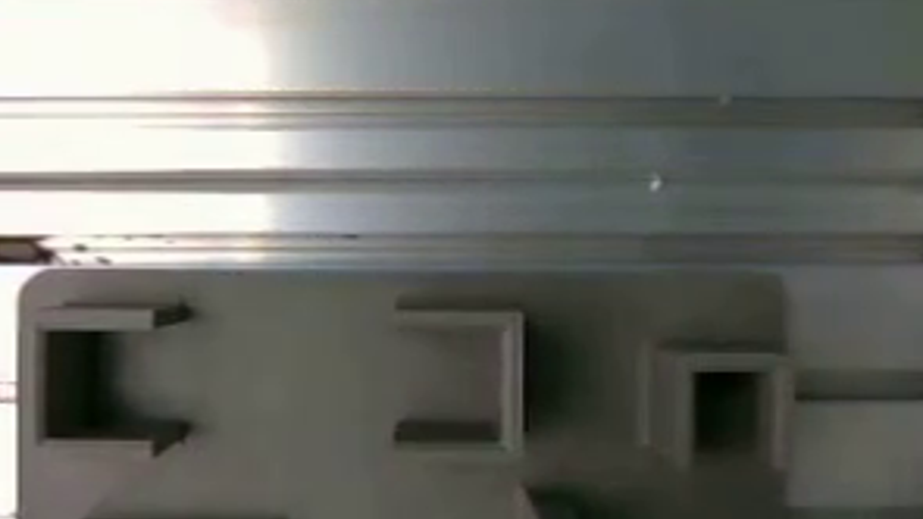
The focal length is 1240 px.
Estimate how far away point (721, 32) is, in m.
0.358
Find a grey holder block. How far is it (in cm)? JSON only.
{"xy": [714, 401], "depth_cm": 34.2}
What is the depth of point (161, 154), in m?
0.357
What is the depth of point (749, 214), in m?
0.359
